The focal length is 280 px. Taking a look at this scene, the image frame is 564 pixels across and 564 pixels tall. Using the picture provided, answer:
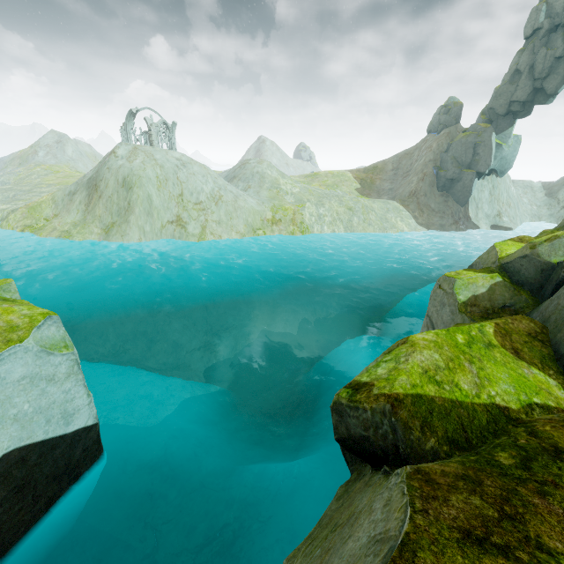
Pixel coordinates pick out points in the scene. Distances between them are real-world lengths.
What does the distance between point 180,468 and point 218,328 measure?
605 inches

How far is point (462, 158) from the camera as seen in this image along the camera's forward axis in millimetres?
41125

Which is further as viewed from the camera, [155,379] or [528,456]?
[155,379]

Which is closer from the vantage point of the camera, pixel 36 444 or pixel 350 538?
pixel 350 538

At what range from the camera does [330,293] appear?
102 feet

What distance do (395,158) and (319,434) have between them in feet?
176

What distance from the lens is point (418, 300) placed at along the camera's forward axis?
2267cm

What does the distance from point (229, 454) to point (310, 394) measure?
629 centimetres

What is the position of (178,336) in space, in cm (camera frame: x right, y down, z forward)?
(-853, 446, 2322)

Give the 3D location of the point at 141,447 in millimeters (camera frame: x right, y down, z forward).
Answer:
(-5304, 6235, 10641)

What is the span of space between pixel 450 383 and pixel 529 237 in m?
11.5

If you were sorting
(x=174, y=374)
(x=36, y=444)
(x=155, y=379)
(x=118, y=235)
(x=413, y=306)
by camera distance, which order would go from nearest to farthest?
(x=36, y=444), (x=155, y=379), (x=174, y=374), (x=413, y=306), (x=118, y=235)

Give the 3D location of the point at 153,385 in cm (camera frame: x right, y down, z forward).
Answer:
(-617, 499, 1358)

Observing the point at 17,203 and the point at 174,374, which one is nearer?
the point at 174,374

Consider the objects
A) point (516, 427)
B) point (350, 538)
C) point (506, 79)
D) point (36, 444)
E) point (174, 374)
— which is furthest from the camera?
point (506, 79)

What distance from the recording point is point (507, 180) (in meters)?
49.3

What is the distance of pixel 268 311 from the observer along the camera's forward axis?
88.2 ft

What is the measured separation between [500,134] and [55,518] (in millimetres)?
59026

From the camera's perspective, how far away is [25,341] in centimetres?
572

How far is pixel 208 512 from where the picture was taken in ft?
28.8

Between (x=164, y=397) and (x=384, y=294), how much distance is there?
26.3m

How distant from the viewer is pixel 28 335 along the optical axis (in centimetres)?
584

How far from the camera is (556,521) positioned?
117 inches
